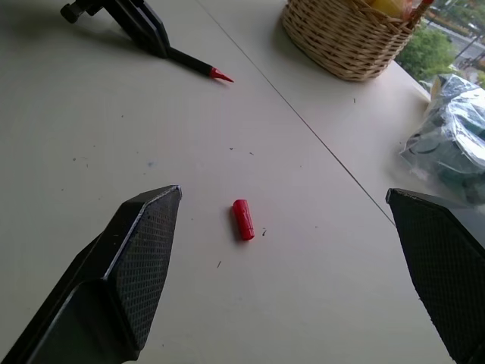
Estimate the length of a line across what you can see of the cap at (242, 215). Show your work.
Real span ≈ 3.3 cm
Opposite edges: (239, 199), (247, 239)
Apparent span = √((247 - 239)² + (239 - 199)²) = 41 px
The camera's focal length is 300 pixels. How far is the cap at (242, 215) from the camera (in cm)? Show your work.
Distance from the camera = focal length × real span / apparent span = 300 × 3.3 / 41 = 24.1 cm
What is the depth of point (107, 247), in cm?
6.4
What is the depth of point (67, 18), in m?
0.29
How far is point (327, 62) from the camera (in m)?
0.47
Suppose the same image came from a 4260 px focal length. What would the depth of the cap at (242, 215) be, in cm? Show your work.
Distance from the camera = focal length × real span / apparent span = 4260 × 3.3 / 41 = 342.9 cm
